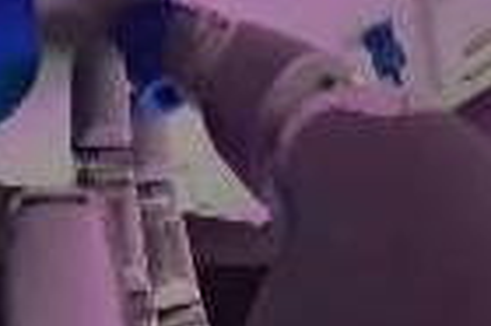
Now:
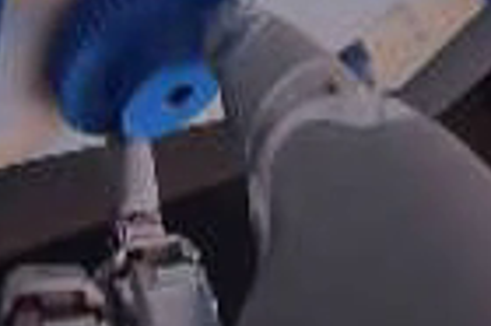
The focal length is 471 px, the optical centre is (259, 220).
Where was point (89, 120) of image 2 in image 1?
out of view
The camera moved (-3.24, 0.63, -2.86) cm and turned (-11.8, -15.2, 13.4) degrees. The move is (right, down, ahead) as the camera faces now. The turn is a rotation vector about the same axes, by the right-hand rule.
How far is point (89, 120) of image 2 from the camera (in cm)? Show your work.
In image 1: out of view, so can't triangulate
Estimated depth ≈ 12.6 cm
